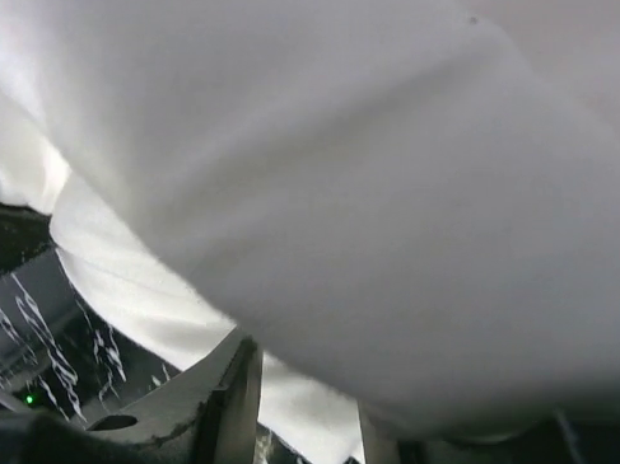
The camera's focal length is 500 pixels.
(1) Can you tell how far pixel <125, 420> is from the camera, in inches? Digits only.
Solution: 2.9
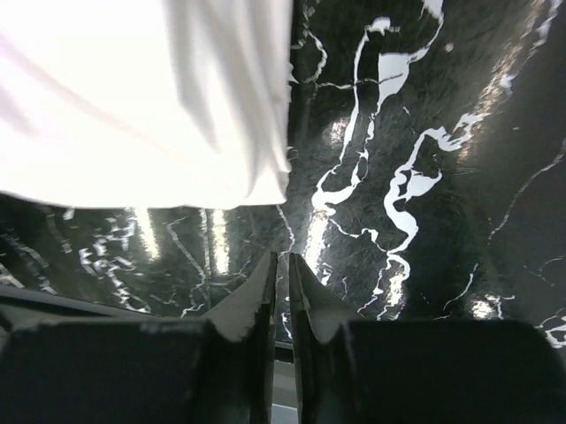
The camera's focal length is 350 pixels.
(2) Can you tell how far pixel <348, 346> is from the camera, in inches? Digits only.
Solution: 1.6
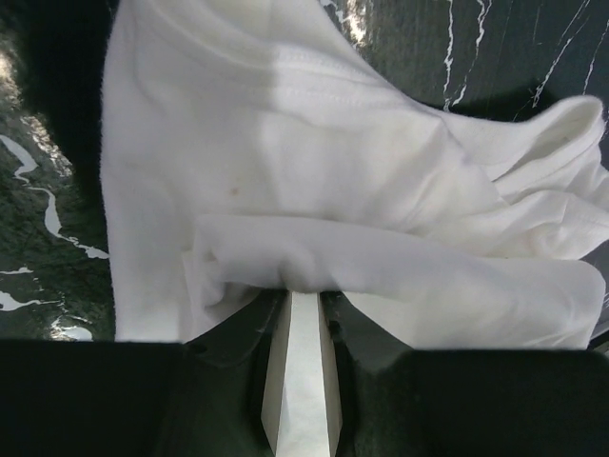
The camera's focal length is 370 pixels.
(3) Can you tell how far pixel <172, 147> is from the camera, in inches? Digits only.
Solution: 3.9
